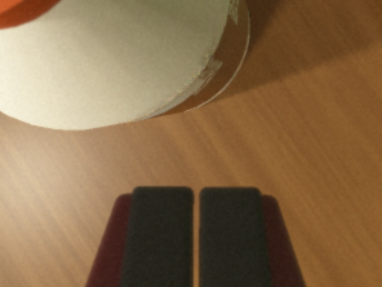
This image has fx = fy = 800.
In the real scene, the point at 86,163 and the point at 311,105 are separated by 0.088 m, point to point.
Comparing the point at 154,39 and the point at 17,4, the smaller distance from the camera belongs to the point at 17,4.
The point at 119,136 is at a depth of 0.303 m.
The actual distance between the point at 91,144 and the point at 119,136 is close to 0.011 m.
